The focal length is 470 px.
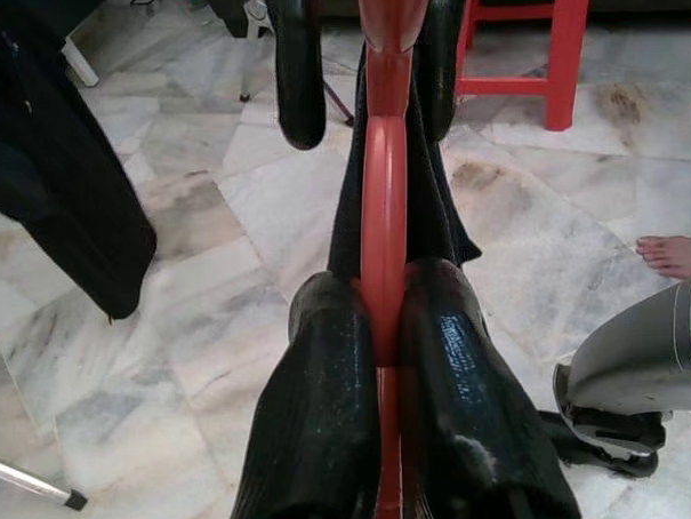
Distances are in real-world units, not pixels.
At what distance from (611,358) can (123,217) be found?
0.930 meters

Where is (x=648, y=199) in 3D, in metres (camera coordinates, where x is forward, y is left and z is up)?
(0.952, -0.632, 0.125)

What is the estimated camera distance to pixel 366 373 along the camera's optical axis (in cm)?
6.6

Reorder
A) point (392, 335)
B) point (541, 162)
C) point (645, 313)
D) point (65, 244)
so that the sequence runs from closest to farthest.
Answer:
1. point (392, 335)
2. point (645, 313)
3. point (65, 244)
4. point (541, 162)

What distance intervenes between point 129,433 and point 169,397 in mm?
97

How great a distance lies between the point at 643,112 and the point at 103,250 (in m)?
1.251

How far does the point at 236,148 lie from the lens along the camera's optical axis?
1286 millimetres

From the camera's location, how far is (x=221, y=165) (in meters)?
1.258

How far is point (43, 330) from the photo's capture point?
1.058 metres

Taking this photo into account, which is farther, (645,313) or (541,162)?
(541,162)

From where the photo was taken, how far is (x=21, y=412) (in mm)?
950

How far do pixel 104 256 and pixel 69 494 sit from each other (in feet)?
1.433

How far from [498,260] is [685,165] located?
0.462 metres

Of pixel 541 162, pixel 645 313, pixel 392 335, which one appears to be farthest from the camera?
pixel 541 162

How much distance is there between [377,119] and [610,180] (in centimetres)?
108.0

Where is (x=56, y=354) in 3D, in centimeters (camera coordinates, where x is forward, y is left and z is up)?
(101.4, 64.5, -21.3)

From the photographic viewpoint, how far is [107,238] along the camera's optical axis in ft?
3.041

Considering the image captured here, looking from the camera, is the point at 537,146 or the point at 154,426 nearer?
the point at 154,426

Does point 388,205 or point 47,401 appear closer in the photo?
point 388,205

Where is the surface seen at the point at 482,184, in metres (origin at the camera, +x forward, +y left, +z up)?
(1.065, -0.319, 0.173)

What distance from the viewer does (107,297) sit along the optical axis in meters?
0.957

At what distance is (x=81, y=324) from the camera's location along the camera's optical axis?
3.428 ft

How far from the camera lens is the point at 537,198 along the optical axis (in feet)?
3.313
